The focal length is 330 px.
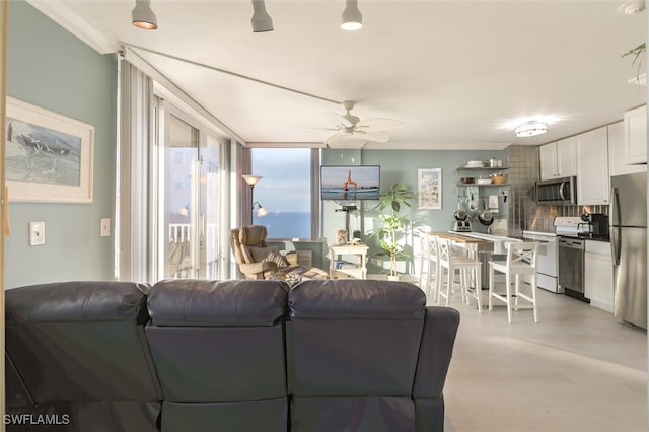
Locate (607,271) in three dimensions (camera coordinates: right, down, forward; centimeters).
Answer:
(361, 70, 416)

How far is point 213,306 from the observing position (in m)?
1.30

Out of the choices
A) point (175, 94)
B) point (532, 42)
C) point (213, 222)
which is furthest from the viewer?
point (213, 222)

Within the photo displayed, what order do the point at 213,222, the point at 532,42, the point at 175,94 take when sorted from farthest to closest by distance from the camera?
the point at 213,222 > the point at 175,94 > the point at 532,42

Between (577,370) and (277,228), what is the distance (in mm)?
4841

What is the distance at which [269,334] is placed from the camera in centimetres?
133

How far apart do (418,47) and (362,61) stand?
18.2 inches

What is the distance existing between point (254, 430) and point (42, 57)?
233 centimetres

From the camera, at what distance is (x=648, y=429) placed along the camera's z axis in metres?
0.88

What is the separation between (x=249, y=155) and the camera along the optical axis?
5895mm

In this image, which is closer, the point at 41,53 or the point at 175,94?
the point at 41,53

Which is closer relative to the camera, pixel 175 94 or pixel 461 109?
pixel 175 94

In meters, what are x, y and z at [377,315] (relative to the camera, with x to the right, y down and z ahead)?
(0.22, 0.41, 1.33)

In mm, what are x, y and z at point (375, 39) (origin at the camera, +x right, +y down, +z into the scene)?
(367, -1270, 2338)

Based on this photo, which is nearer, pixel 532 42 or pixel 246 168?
pixel 532 42

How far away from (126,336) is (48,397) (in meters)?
0.48

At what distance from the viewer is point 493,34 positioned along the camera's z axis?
2.28 meters

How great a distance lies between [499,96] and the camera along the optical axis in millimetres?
3490

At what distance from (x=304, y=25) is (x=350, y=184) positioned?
362 centimetres

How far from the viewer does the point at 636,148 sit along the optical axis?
12.5 ft

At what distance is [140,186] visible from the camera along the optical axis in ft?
8.50

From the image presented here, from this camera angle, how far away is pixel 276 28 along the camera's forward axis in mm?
2211

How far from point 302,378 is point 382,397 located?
362mm
